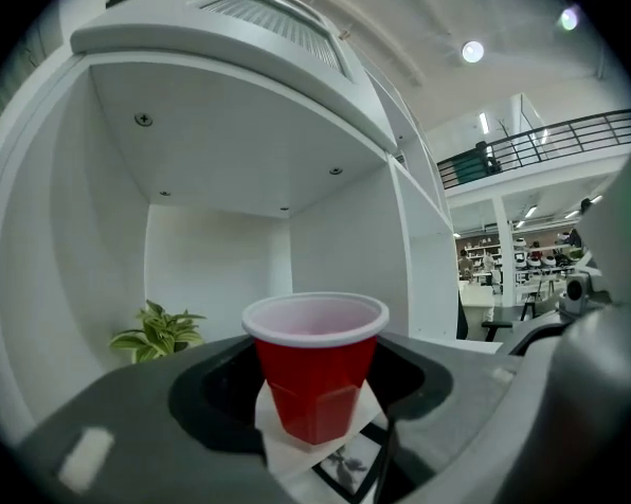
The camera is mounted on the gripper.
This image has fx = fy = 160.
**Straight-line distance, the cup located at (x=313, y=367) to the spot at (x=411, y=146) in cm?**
67.8

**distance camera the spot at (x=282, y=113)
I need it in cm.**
9.0

